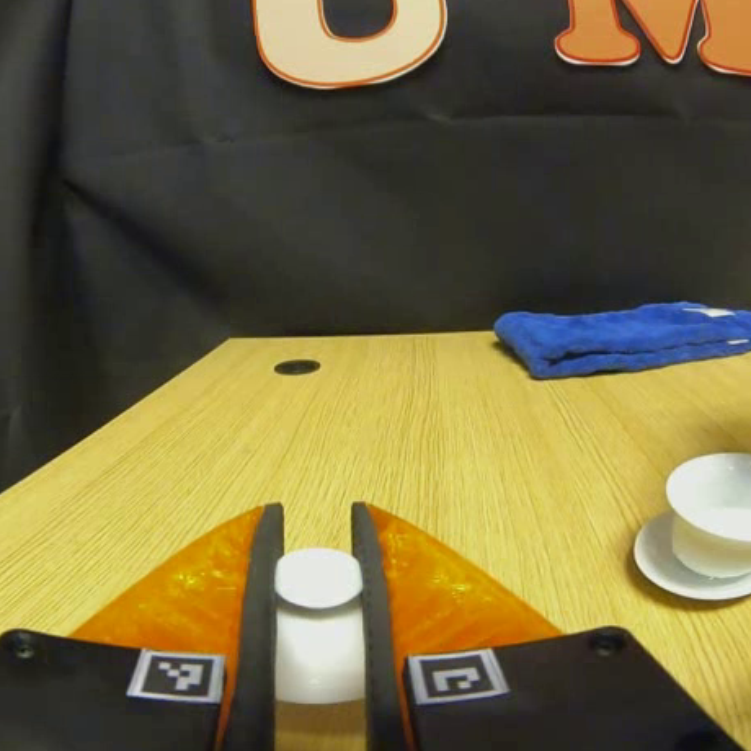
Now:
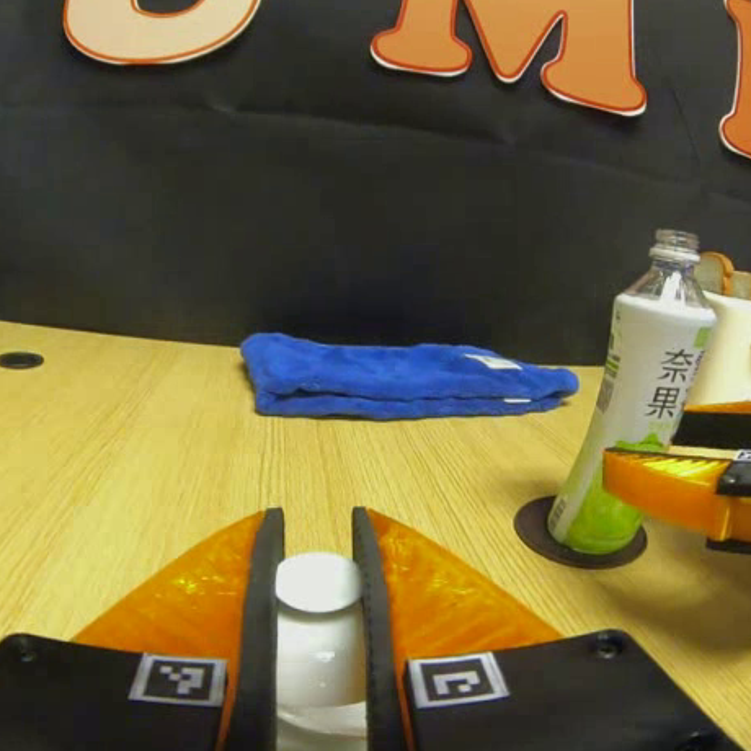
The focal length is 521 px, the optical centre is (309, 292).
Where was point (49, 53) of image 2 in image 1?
[255, 86]
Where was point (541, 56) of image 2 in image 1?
[693, 35]
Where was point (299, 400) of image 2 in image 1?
[569, 362]
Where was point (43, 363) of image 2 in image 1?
[320, 366]
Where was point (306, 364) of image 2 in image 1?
[564, 331]
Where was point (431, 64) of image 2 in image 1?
[609, 56]
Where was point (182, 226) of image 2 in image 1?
[423, 227]
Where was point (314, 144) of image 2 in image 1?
[527, 140]
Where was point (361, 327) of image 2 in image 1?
[593, 299]
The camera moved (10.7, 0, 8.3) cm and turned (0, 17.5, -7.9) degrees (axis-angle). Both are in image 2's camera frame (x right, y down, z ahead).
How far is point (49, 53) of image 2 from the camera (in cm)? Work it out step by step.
Same point in image 1: (255, 86)
Lens distortion: too large to triangulate
Depth by eye ≈ 54.5 cm
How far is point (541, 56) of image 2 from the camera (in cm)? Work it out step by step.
Same point in image 1: (693, 35)
Lens distortion: too large to triangulate
Depth by eye ≈ 51.7 cm
